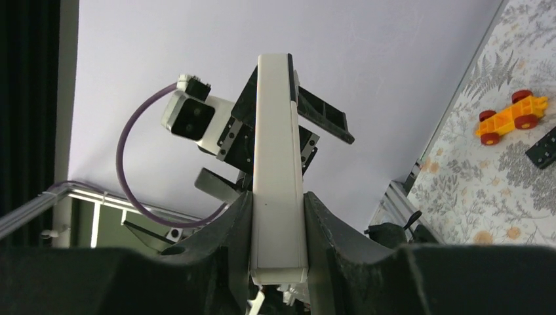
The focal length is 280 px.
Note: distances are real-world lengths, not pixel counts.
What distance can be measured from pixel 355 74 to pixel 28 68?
244.7 centimetres

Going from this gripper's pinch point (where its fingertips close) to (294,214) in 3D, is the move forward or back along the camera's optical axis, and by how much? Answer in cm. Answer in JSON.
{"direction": "back", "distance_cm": 2.1}

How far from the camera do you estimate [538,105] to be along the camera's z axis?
428 millimetres

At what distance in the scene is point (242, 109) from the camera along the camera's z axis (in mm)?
288

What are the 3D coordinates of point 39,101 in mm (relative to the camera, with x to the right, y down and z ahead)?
(-1833, -451, 2132)

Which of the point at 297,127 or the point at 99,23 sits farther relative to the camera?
the point at 99,23

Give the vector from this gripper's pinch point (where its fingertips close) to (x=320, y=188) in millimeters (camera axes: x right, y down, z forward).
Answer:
(118, 63, 695)

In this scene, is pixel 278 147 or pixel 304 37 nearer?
pixel 278 147

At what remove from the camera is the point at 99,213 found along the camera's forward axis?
2.719 meters

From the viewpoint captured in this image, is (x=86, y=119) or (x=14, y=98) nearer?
(x=86, y=119)

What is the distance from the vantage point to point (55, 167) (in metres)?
2.462

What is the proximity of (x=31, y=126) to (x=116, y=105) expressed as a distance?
2043mm

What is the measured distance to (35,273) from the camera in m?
0.032

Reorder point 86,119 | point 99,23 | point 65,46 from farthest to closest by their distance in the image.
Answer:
point 65,46, point 86,119, point 99,23

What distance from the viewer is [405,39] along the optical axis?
27.26 inches

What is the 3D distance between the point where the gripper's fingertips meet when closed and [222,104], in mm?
186

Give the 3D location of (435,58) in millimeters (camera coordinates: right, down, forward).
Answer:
(389, -257, 709)

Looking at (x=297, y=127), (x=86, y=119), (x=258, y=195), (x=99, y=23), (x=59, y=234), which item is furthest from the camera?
(x=59, y=234)

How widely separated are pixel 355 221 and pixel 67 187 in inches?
33.93

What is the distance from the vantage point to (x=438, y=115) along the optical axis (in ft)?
2.493

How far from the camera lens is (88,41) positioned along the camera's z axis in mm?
702

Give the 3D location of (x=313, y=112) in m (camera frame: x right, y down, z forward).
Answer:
(0.028, -0.041, 0.244)

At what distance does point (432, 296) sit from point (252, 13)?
0.746 m

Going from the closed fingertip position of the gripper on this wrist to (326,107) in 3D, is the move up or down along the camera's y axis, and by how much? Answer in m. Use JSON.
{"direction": "up", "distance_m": 0.071}

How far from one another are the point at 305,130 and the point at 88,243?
3333mm

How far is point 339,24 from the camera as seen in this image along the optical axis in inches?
26.84

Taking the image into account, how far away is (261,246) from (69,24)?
2723mm
